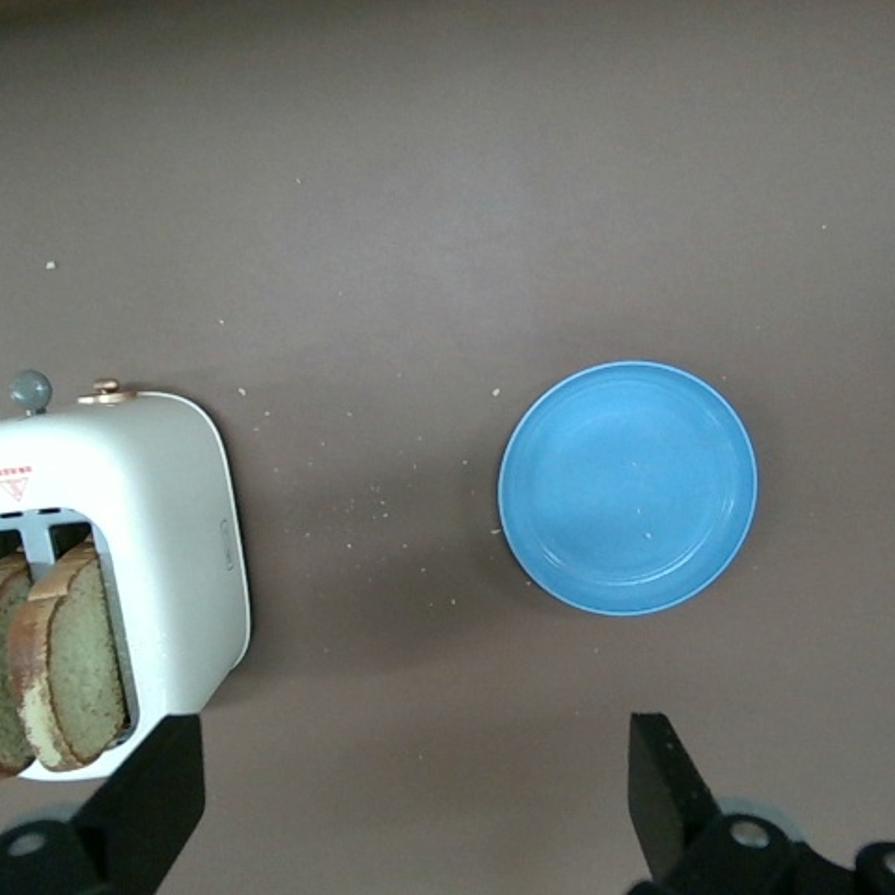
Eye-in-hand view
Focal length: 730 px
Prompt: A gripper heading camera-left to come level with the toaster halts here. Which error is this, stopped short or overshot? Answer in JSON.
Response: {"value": "stopped short"}

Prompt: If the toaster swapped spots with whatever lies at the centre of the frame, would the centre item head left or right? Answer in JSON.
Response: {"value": "left"}

